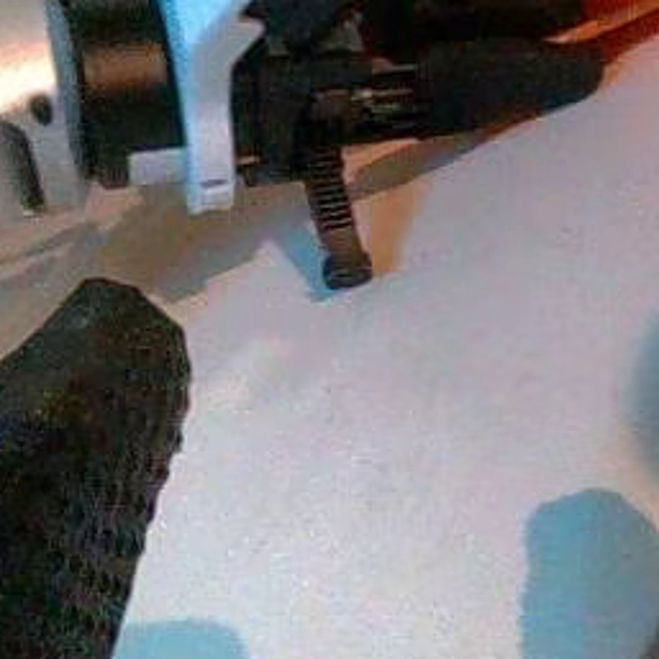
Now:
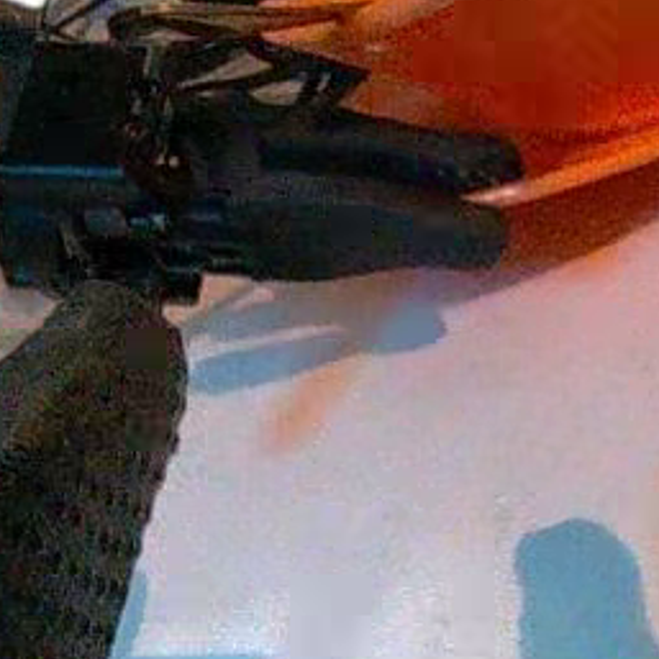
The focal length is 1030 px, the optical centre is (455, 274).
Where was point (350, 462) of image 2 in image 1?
[292, 347]
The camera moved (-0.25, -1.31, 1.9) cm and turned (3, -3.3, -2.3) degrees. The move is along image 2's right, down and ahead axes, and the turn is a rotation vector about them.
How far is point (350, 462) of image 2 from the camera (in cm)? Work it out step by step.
Match in image 1: (292, 347)
Lens distortion: small
Without the rotation = (292, 347) rotated by (-3, 3.3, 2.3) degrees = (348, 395)
Parallax in y = 395 - 462 = -67 px
Pixels from centre = 395 - 274 = 121 px
Depth = (focal length × move down - pixels from centre × move ahead) / parallax = (1030 × (-1.31) - 121 × 1.9) / (-67) = (-1349.3 - 229.9) / (-67) = -1579.2 / (-67) = 23.6 cm
